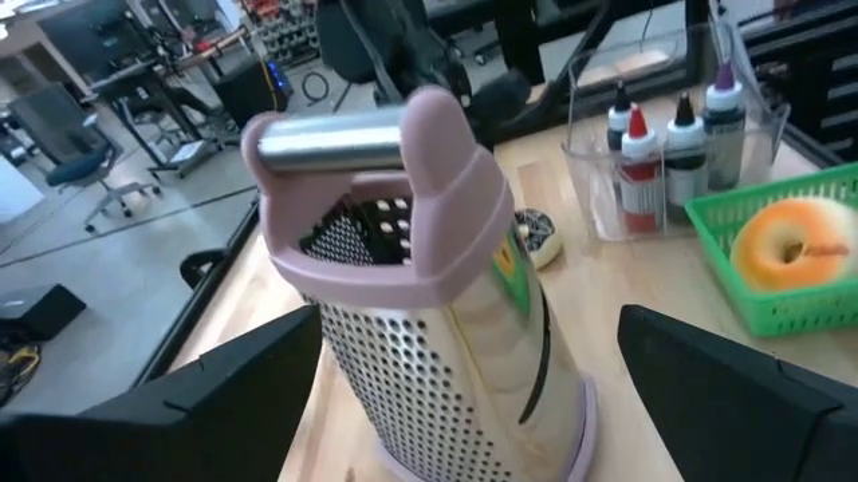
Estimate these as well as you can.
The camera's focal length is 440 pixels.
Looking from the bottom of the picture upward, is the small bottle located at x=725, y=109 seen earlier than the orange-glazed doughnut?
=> No
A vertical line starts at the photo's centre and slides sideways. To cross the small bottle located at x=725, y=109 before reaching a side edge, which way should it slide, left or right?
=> Right
